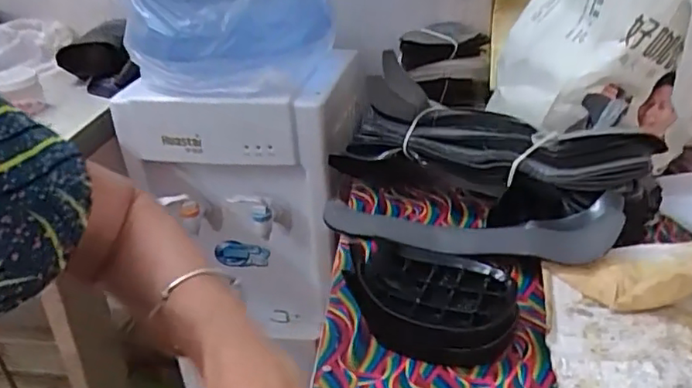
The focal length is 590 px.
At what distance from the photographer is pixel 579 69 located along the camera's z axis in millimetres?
658

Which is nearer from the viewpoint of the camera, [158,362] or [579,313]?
[579,313]

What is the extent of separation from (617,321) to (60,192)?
413 mm

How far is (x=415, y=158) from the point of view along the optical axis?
631mm

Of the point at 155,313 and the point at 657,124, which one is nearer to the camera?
the point at 155,313

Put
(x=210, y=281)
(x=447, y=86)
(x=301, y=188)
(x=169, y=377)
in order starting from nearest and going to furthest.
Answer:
1. (x=210, y=281)
2. (x=301, y=188)
3. (x=447, y=86)
4. (x=169, y=377)

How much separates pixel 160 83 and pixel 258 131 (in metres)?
0.146

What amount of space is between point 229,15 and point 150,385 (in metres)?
0.993

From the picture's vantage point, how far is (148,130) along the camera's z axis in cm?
76.9

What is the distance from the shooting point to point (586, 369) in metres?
0.429

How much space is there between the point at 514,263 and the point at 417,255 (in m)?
0.094

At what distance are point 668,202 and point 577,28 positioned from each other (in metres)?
0.215

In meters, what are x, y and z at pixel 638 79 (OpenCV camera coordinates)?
(0.305, -0.120, 0.620)

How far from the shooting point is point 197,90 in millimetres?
726

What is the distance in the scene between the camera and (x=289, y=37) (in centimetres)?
74.2

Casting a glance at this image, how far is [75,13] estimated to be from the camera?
1065mm

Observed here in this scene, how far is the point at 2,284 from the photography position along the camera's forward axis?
32.1 centimetres

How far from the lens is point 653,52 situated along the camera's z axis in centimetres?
61.2

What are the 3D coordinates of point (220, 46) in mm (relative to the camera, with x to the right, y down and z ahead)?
(-143, -169, 682)

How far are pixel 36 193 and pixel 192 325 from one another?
0.110 m

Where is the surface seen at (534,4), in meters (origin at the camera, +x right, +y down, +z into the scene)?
(0.224, -0.226, 0.705)

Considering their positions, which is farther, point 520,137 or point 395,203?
point 395,203

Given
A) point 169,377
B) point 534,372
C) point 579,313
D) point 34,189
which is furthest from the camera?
point 169,377
